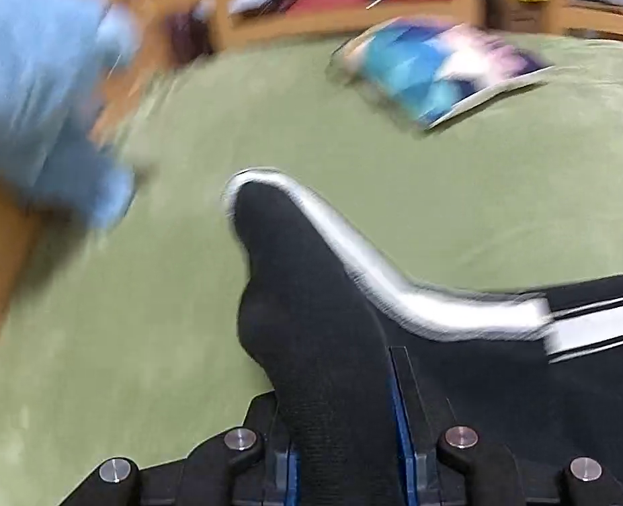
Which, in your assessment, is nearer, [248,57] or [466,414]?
[466,414]

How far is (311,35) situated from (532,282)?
91.4cm

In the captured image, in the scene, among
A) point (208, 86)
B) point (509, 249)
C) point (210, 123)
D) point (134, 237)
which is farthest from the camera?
point (208, 86)

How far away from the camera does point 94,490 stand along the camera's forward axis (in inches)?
2.52

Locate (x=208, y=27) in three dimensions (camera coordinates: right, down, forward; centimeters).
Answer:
(-50.1, -104.4, 168.5)

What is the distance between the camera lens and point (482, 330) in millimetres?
337

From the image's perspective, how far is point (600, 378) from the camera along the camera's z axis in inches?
11.15

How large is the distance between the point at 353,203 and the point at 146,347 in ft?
1.004

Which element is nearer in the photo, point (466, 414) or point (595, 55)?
point (466, 414)

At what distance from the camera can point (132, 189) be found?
65.5cm

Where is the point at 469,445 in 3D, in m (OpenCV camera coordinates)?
(0.033, 0.041, 0.076)

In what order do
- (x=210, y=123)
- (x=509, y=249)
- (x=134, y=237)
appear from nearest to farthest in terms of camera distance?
1. (x=509, y=249)
2. (x=134, y=237)
3. (x=210, y=123)

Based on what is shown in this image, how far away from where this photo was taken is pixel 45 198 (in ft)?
1.828

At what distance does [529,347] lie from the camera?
1.040 ft

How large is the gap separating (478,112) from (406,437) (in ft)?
2.324

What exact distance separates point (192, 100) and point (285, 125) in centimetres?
31.8

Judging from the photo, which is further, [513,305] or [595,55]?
[595,55]

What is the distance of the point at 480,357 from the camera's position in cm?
32.0

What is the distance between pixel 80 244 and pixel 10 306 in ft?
0.492

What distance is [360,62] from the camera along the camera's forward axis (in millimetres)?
747

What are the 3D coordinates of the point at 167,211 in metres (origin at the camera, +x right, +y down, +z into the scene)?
(-0.216, -0.062, 0.593)

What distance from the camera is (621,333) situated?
0.301m

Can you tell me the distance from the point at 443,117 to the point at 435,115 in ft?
0.048
